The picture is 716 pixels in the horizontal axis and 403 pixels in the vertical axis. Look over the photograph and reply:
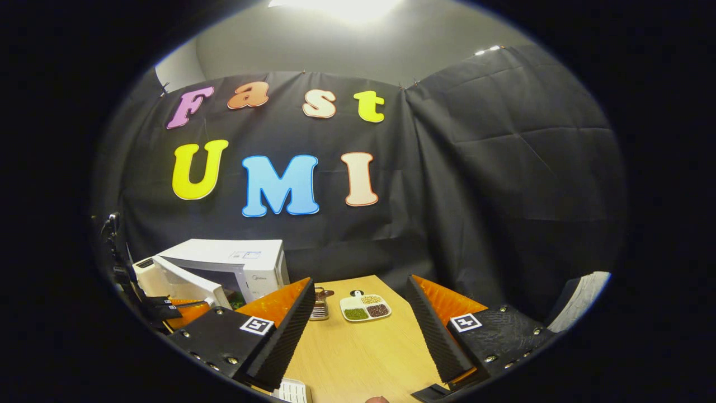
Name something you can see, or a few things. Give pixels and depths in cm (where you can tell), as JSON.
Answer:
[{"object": "divided food dish", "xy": [364, 307], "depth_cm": 49.8}, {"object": "small white tray", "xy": [293, 390]}, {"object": "microwave", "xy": [235, 260], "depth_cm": 38.3}]

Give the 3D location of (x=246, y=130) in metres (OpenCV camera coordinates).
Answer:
(-0.544, -0.413, 0.669)

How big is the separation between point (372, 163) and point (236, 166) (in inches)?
26.33

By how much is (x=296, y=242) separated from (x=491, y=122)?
3.433ft

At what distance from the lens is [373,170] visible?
892 mm

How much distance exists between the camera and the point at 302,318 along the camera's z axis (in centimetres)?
9.9

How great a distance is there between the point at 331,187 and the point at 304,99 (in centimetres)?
58.6

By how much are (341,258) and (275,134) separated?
0.741 metres

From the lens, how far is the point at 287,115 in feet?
2.458

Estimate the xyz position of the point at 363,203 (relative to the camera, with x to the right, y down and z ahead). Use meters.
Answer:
(0.023, -0.011, 0.858)

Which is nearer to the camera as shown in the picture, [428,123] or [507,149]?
[507,149]

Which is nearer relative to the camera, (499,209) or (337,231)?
(499,209)

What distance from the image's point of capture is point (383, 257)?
86.4 cm

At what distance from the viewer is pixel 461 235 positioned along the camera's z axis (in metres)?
0.703

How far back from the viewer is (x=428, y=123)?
0.840m

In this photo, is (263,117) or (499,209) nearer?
(499,209)

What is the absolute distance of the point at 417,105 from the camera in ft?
2.968

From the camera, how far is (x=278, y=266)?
447 millimetres
